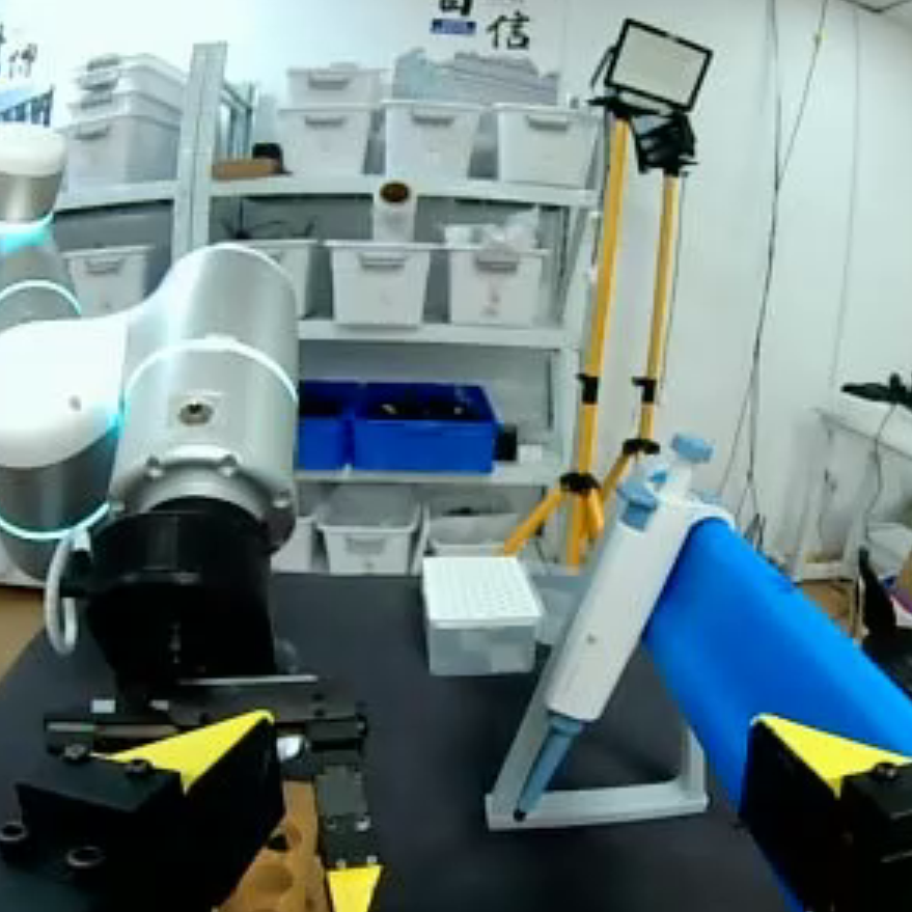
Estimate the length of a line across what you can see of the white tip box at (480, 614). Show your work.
Actual size ≈ 10.8 cm
Opposite edges: (424, 614), (543, 614)
Size in the image = 543 - 424 = 119 px
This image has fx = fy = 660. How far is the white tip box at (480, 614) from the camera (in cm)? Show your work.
Distance from the camera = focal length · actual size / size in the image = 660 · 10.8 / 119 = 59.9 cm
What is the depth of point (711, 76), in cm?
211.6
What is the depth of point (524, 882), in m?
0.377
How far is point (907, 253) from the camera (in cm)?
248.7
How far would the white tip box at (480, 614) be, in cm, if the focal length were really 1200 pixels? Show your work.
Distance from the camera = focal length · actual size / size in the image = 1200 · 10.8 / 119 = 108.9 cm
